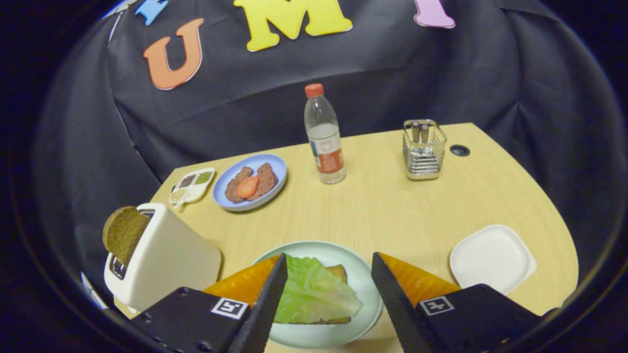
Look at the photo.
Query: depth from camera for the leafy greens at (312, 296)
(A) 21.3 centimetres
(B) 11.9 centimetres
Result: (A) 21.3 centimetres
Query: In this picture, how far from the camera is the counter at (399, 216)?
(A) 4.0 centimetres
(B) 8.0 centimetres
(C) 32.7 centimetres
(D) 16.2 centimetres
Result: (C) 32.7 centimetres
Query: What's the front-to-back distance from the spot at (205, 227) to the spot at (428, 102), relative to the camera?
(A) 11.4 centimetres
(B) 20.4 centimetres
Result: (B) 20.4 centimetres
Query: At what distance from the camera does the bottom bread at (338, 272) appear?
(A) 24.7 centimetres
(B) 41.3 centimetres
(C) 14.7 centimetres
Result: (A) 24.7 centimetres
Query: So how much further back is the spot at (255, 142) than the spot at (297, 89), then?
(A) 13.6 centimetres
(B) 9.1 centimetres
Result: (A) 13.6 centimetres
Query: Checking: how far is the counter at (399, 216) from the spot at (297, 89)?
(A) 113.4 centimetres
(B) 55.8 centimetres
(C) 230.5 centimetres
(D) 468.6 centimetres
Result: (B) 55.8 centimetres
